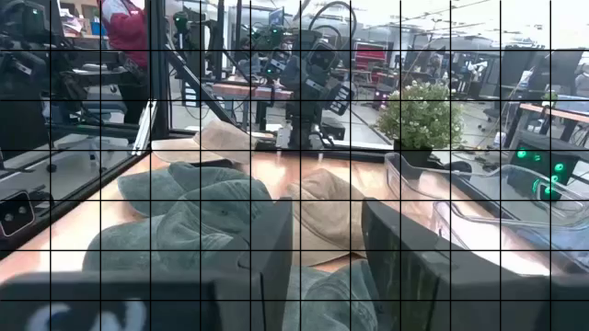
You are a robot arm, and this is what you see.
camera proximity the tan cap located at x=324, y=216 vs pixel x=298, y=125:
the tan cap located at x=324, y=216
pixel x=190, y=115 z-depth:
80 centimetres
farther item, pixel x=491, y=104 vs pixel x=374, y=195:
pixel x=491, y=104
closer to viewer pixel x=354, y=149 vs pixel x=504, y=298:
pixel x=504, y=298
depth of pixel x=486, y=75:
370 centimetres
